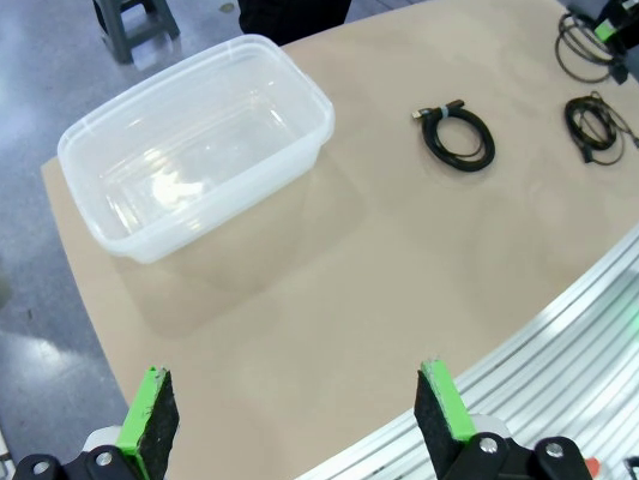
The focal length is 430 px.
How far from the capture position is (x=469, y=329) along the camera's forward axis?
0.551 m

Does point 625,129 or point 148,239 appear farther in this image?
point 625,129

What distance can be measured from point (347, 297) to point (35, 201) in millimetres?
1613

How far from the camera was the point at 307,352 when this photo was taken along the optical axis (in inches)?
20.79

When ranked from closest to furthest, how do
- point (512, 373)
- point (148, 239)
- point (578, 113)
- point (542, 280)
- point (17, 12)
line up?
point (148, 239) → point (542, 280) → point (512, 373) → point (578, 113) → point (17, 12)

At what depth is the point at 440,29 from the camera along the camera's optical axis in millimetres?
770

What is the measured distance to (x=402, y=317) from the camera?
55.2cm

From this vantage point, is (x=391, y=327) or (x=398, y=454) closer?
(x=391, y=327)

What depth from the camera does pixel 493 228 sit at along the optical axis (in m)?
0.610

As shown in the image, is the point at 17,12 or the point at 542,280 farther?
the point at 17,12

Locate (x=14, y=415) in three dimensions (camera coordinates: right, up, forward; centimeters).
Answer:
(-112.9, -64.3, 124.0)

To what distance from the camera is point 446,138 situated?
0.664 metres

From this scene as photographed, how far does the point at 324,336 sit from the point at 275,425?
0.127 meters

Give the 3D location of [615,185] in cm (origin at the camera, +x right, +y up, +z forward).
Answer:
(54.2, 10.6, 66.4)

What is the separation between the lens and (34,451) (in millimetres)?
1202

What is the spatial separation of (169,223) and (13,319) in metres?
1.404

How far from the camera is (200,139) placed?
0.621 meters

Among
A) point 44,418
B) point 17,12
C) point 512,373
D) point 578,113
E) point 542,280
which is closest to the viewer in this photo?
point 542,280

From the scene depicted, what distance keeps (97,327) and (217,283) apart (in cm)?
17.6

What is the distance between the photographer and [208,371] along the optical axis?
510 millimetres

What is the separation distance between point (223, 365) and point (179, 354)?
0.194 ft

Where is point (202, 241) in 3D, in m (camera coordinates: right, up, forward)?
(-0.159, -0.002, 0.575)

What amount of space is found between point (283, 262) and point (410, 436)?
34.4 cm
